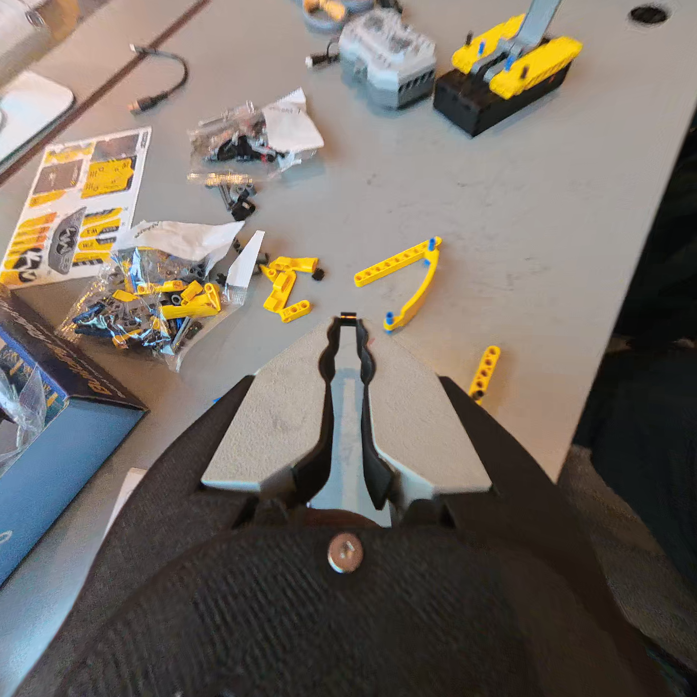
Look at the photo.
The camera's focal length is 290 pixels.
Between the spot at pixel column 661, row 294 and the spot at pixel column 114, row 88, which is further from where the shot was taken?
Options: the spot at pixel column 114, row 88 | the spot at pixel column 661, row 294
the spot at pixel column 661, row 294
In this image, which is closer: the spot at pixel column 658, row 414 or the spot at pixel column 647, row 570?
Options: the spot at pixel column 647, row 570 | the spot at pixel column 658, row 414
the spot at pixel column 658, row 414
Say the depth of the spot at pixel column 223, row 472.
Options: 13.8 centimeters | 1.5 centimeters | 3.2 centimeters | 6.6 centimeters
6.6 centimeters
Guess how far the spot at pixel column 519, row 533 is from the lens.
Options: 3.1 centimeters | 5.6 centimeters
5.6 centimeters
